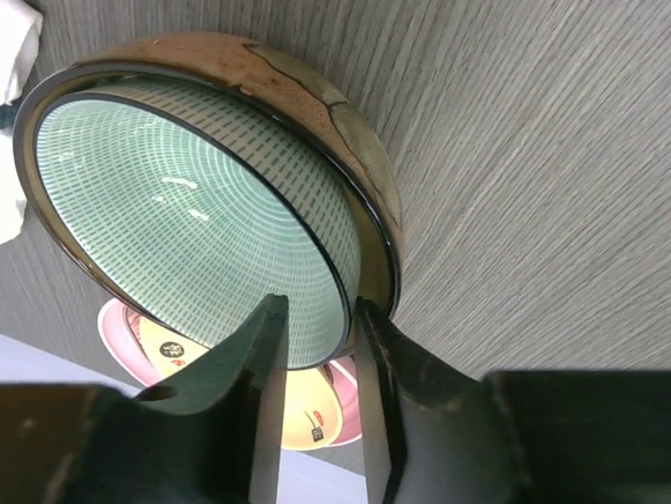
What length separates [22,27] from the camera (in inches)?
6.52

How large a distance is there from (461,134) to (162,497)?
0.152 m

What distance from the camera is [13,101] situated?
188 millimetres

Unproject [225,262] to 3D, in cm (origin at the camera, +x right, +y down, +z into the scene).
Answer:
(-4.6, 0.5, 18.9)

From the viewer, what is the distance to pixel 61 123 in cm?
12.6

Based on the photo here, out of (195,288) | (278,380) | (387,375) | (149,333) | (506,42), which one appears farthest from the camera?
(149,333)

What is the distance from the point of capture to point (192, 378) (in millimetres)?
78

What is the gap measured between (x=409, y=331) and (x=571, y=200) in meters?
0.122

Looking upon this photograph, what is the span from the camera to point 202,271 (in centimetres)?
18.7

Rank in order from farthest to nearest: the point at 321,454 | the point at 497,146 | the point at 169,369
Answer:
the point at 321,454 → the point at 169,369 → the point at 497,146

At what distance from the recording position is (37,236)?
0.972 feet

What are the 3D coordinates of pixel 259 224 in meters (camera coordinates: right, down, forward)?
(-0.031, -0.011, 0.186)

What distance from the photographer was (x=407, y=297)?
0.242 meters

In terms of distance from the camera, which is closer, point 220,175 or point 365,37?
point 365,37

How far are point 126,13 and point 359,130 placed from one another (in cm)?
10.7

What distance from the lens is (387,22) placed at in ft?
0.469

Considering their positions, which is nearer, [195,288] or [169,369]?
[195,288]

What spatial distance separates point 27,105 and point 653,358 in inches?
10.96

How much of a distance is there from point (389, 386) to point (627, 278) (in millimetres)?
165

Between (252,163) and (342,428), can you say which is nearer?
(252,163)

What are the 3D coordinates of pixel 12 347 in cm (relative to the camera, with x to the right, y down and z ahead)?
(-34.8, 10.3, 48.0)

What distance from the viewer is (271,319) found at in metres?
0.114

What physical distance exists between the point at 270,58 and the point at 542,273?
15.2 cm
